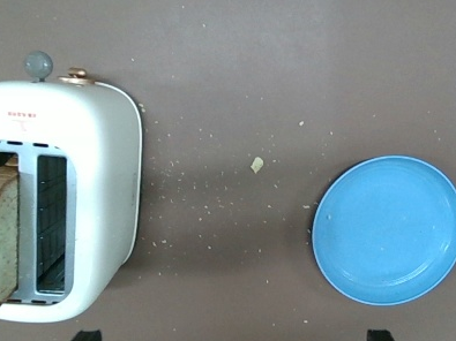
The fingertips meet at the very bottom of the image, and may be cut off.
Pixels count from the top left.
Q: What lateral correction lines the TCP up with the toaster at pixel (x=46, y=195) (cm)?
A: left: 19.2
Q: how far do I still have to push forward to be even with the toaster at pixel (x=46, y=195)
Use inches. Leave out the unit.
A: 9.8
